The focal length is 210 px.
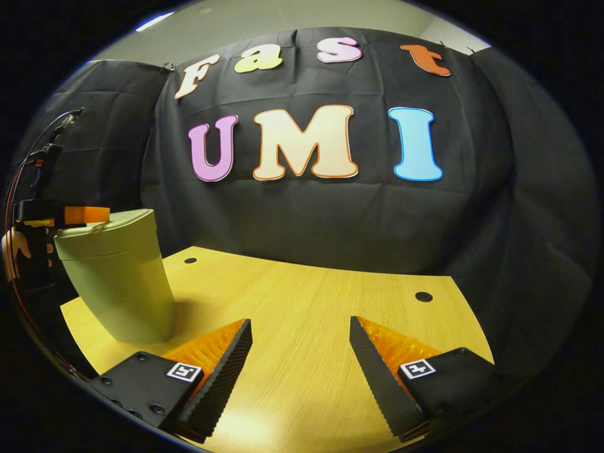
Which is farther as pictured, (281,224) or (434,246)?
(281,224)

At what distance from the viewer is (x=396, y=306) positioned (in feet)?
1.513

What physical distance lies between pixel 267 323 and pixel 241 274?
0.969 ft

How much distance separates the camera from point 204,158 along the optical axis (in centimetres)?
77.5

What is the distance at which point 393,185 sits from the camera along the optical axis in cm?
58.8

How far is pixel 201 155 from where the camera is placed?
2.540 feet

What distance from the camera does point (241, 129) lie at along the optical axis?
27.68 inches

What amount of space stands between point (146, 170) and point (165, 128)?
29.2 cm

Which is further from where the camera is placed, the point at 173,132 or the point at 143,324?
the point at 173,132

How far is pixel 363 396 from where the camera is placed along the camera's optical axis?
7.86 inches

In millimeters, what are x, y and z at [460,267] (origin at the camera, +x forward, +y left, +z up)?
(565, -569, -144)

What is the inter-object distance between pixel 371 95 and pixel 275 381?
89.1 cm

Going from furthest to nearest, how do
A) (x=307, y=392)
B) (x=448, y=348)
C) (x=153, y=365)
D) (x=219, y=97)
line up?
1. (x=219, y=97)
2. (x=448, y=348)
3. (x=307, y=392)
4. (x=153, y=365)

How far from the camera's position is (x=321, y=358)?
302mm

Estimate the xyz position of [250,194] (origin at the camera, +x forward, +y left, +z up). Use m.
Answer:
(0.757, 0.191, 0.142)

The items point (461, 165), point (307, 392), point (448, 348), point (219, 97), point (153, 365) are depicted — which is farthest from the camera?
point (219, 97)

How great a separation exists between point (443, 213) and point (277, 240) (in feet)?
1.963

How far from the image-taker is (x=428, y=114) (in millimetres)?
491

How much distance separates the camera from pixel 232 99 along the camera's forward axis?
0.676 m

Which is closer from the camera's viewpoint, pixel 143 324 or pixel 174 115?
pixel 143 324

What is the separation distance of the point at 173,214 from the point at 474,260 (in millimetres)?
1367

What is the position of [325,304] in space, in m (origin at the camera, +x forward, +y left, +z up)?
(0.495, -0.063, -0.226)

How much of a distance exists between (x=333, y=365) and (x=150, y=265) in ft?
1.336
